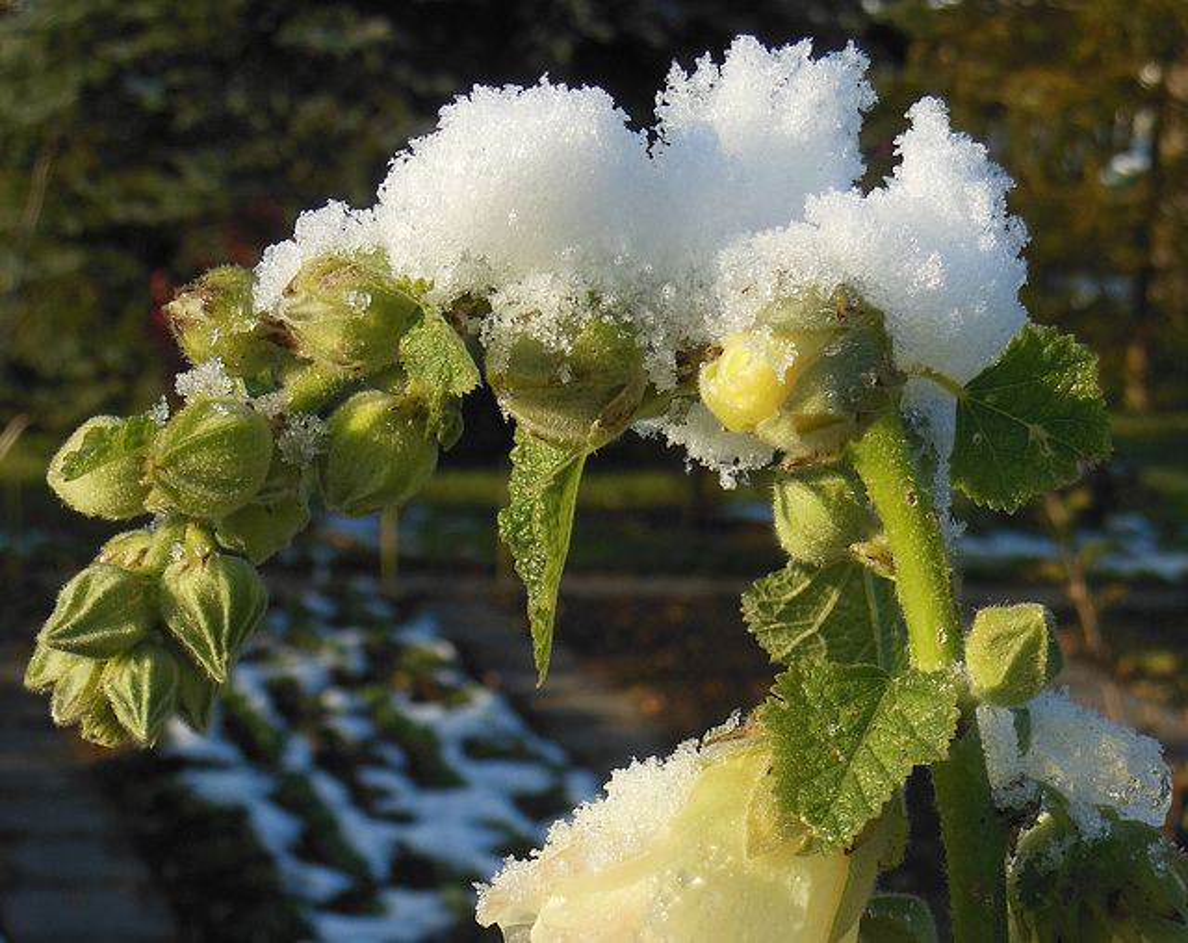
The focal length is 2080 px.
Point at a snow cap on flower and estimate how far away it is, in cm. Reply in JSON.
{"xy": [695, 221], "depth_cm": 27.4}
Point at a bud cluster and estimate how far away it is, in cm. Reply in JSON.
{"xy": [238, 479], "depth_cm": 28.0}
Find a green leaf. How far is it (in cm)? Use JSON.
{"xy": [541, 528], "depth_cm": 28.2}
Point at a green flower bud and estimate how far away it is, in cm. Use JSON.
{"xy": [802, 377], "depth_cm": 25.0}
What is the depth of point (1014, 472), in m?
0.29
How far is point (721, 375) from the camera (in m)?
0.25
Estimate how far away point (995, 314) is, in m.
0.28
